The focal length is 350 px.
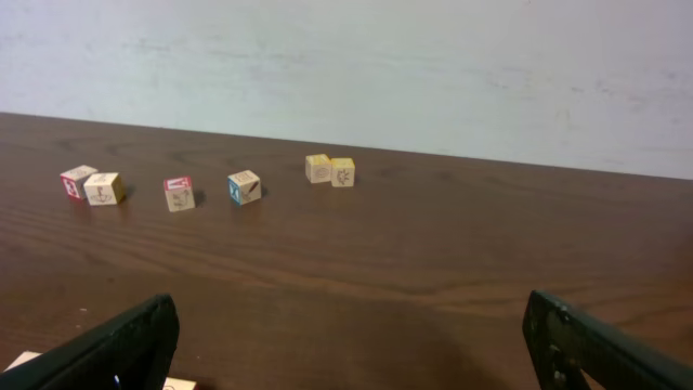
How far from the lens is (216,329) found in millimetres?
283

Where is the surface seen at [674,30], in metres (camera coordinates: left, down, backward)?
(-0.442, -0.217, -0.467)

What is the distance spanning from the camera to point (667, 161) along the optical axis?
1.805 ft

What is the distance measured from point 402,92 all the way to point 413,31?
0.287 ft

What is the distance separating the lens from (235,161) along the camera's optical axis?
0.534 meters

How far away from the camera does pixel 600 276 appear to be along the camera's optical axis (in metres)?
0.353

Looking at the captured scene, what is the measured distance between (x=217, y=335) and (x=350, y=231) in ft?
0.582

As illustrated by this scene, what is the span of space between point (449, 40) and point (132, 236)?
48.0 cm

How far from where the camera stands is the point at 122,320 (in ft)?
0.248

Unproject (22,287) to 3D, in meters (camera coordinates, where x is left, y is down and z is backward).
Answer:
(0.285, 0.084, -0.309)

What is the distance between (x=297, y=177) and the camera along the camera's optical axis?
502 mm

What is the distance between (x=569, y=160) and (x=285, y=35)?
49.3 cm

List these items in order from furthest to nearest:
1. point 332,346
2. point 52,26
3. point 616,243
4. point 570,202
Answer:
point 52,26, point 570,202, point 616,243, point 332,346

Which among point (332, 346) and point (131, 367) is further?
point (332, 346)

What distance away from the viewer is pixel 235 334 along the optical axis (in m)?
0.280

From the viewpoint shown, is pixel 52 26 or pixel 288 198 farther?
pixel 52 26

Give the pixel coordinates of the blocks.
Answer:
[20, 359]

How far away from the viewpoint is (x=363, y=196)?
0.464 metres
